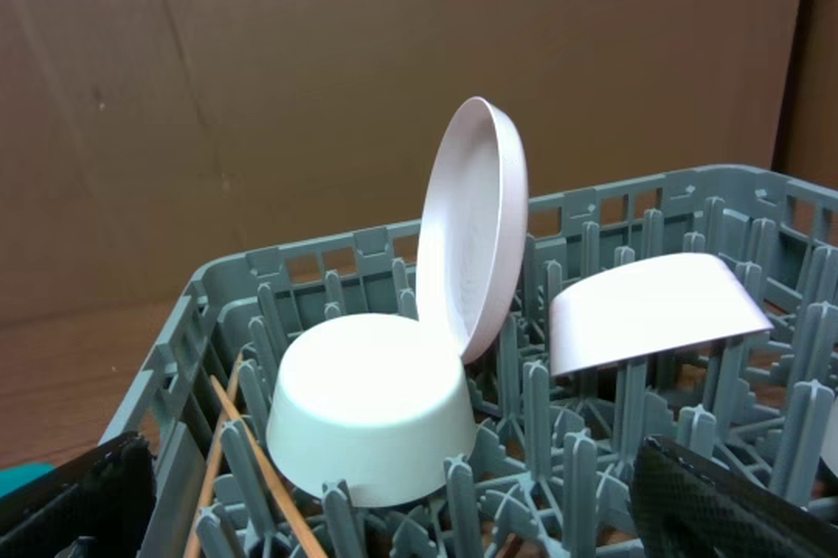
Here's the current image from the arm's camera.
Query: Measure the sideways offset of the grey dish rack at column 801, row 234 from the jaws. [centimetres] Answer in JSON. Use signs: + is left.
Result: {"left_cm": -31.2}
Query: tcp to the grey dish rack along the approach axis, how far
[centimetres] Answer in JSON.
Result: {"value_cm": 29.2}
